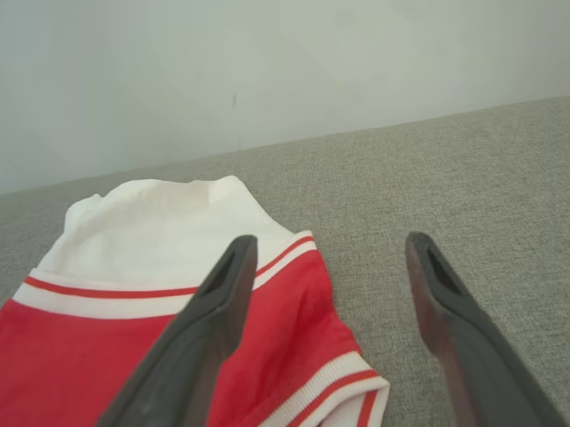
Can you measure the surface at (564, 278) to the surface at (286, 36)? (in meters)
around 0.380 m
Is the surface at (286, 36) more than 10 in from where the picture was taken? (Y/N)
Y
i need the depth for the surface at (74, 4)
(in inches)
around 17.0 in
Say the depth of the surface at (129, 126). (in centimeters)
around 51.1 cm
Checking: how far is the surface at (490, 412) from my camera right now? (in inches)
around 2.3 in
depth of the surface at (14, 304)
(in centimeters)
around 19.3 cm
